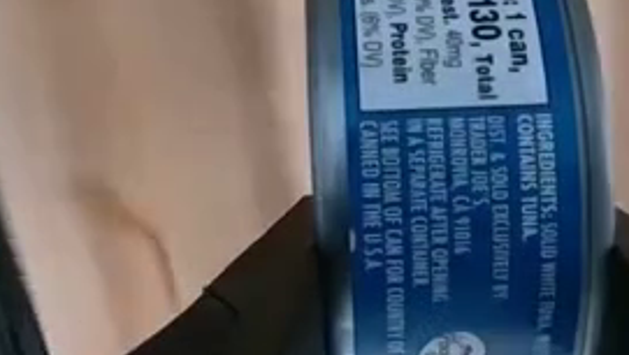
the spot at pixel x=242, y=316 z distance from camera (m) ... 0.072
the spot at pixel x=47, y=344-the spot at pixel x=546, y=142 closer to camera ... spot at pixel x=546, y=142
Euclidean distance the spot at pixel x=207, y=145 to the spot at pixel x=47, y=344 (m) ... 0.098
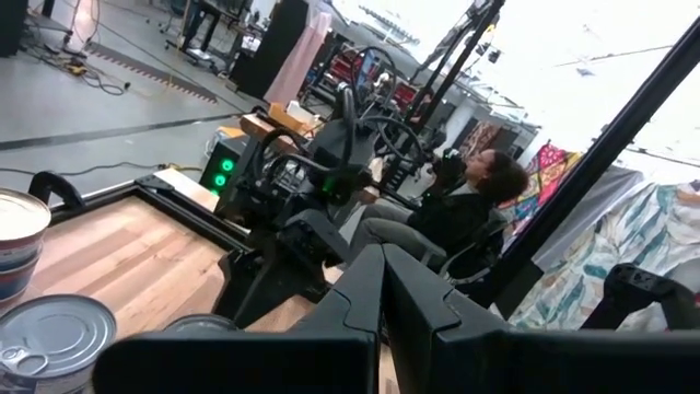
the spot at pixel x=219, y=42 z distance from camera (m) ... 5.125
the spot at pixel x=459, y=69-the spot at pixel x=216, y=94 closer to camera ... spot at pixel x=459, y=69
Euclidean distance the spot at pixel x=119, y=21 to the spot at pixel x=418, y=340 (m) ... 6.086
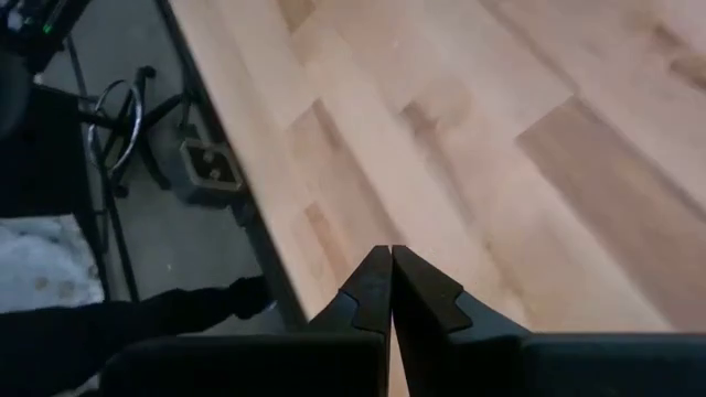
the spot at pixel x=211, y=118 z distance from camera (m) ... 0.344
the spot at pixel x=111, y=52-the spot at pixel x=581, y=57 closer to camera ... spot at pixel x=581, y=57
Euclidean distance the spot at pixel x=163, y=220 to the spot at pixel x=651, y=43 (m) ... 1.840
